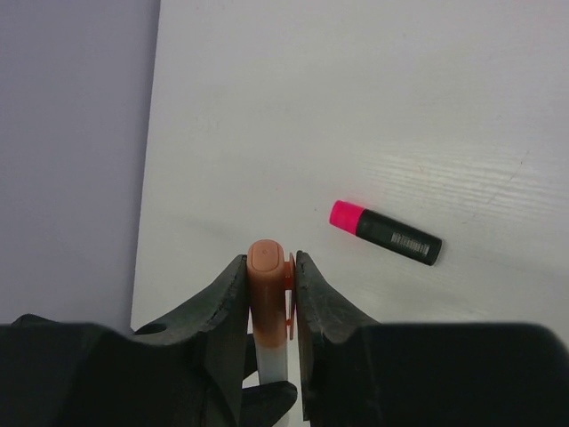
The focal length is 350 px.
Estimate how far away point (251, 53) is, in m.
0.44
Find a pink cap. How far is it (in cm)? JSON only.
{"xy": [344, 215], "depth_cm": 33.4}
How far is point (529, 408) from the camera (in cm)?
3.0
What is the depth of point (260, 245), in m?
0.13
